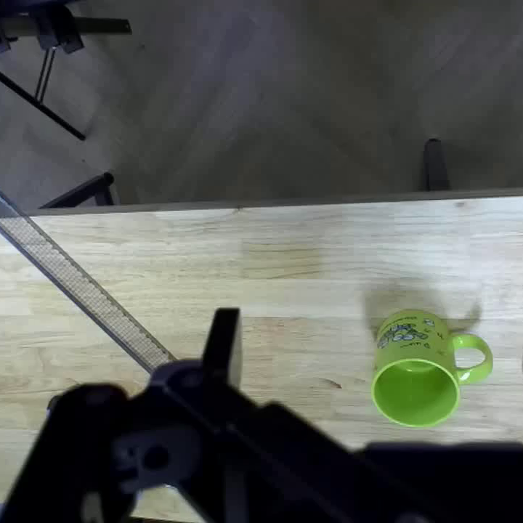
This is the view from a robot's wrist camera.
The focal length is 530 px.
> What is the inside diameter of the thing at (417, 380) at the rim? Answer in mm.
81mm
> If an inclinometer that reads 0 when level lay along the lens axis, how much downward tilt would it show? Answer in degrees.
60 deg
